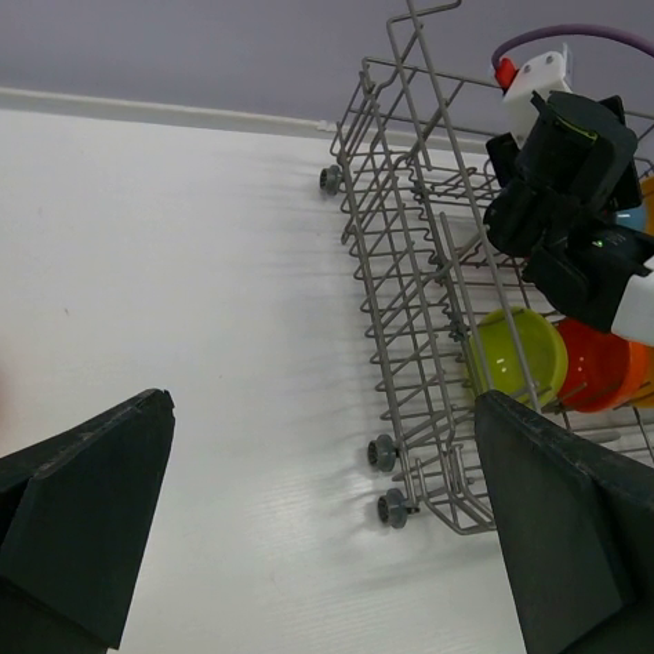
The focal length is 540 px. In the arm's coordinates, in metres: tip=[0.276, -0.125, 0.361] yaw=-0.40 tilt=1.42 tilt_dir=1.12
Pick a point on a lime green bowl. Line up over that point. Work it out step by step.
Lime green bowl: pixel (542, 344)
Where the gripper would land: (198, 563)
Offset right in the picture ≈ 0.289 m
Offset up in the picture ≈ 0.195 m
Picture right, in the arm's axes = (cos(yaw), sin(yaw)) = (cos(-0.40), sin(-0.40)) = (0.921, -0.389)
Picture up, in the arm's axes = (-sin(yaw), cos(yaw)) = (0.389, 0.921)
Move = offset right × picture right + offset up × picture up = 0.289 × (0.921, -0.389) + 0.195 × (0.389, 0.921) = (0.342, 0.067) m
Target = tip + move = (0.276, -0.125) + (0.342, 0.067) = (0.618, -0.058) m
Distance to move = √(0.342² + 0.067²) = 0.349 m
Lined up to begin with (within 0.02 m)? 0.349 ≥ 0.02, so no
